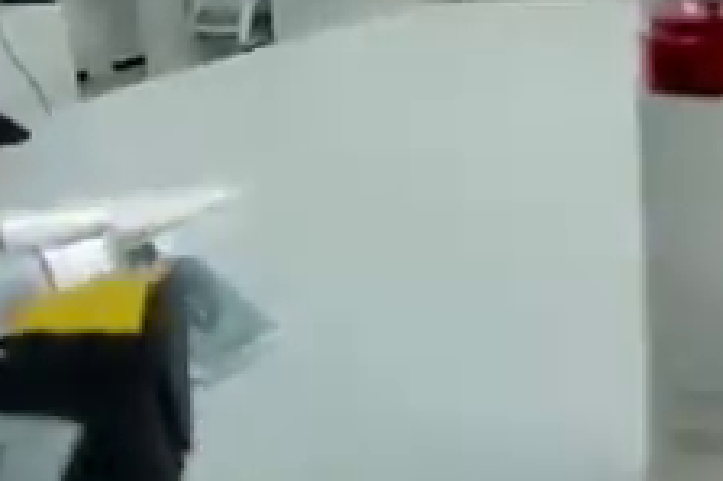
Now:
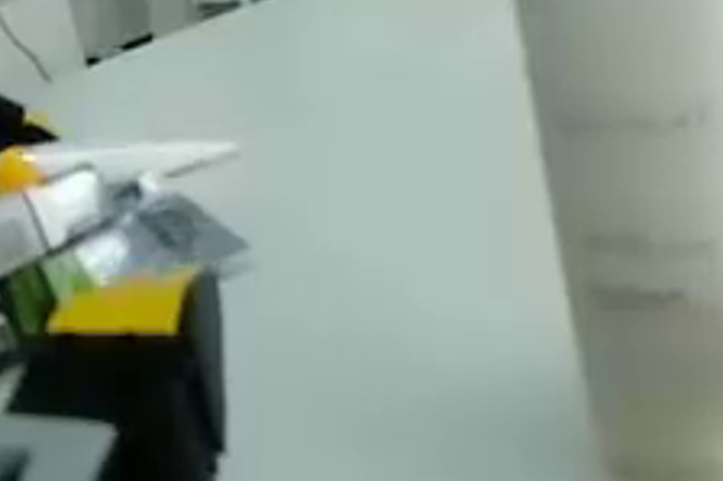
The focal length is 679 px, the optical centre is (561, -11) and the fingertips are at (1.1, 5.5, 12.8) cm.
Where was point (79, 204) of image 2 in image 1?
[93, 266]
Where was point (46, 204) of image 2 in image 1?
[61, 265]
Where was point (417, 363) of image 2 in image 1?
[453, 457]
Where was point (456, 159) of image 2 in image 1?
[481, 242]
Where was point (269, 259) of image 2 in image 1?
[292, 336]
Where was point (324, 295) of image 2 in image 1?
[350, 379]
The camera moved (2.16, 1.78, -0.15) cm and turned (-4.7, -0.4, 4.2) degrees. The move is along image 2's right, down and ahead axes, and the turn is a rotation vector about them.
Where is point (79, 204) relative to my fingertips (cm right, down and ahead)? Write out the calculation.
Same point in image 1: (93, 266)
Lens distortion: too large to triangulate
Depth ≈ 21.3 cm
Right of the camera ≈ -19.5 cm
Down from the camera ≈ 8.7 cm
Offset = (right, down, depth) - fingertips = (-19.5, 8.7, 21.3) - (1.1, 5.5, 12.8) = (-20.6, 3.2, 8.5) cm
Between the fingers? no
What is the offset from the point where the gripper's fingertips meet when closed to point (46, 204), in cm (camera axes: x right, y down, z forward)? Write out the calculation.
Same point in image 1: (61, 265)
Lens distortion: too large to triangulate
Depth ≈ 20.4 cm
Right of the camera ≈ -20.7 cm
Down from the camera ≈ 8.7 cm
Offset = (right, down, depth) - fingertips = (-20.7, 8.7, 20.4) - (1.1, 5.5, 12.8) = (-21.8, 3.2, 7.6) cm
Between the fingers? no
